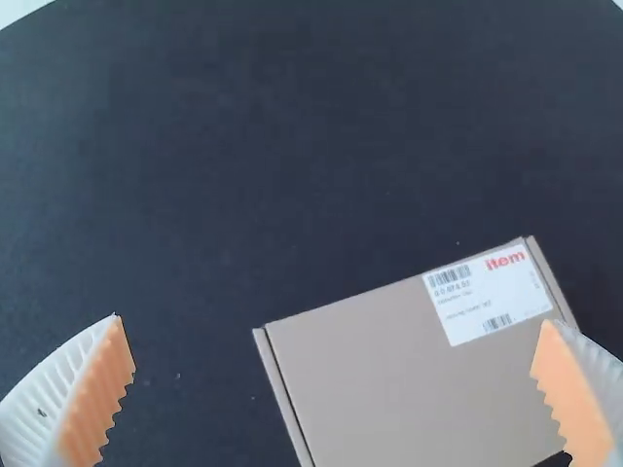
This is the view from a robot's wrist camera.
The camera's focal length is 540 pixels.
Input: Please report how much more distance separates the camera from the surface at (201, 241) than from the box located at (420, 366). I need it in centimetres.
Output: 14.1
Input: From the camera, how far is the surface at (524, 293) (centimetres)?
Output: 29.4
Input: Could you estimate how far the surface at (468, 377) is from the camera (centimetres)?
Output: 27.1
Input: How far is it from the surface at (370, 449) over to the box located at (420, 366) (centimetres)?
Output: 5.2
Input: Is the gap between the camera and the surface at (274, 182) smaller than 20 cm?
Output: No.
